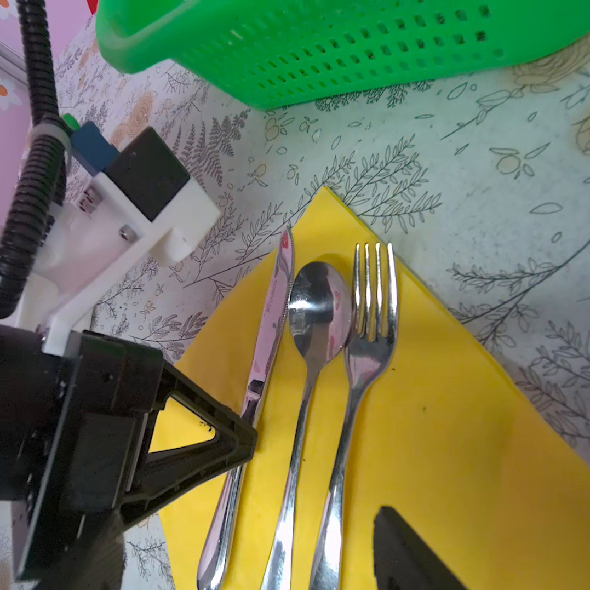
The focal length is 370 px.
distance from fingertips to the spoon: 10.0 cm
the napkin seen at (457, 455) lateral offset from jaws: 7.8 cm to the right
the napkin forward distance from tips along the gripper's axis: 3.7 cm
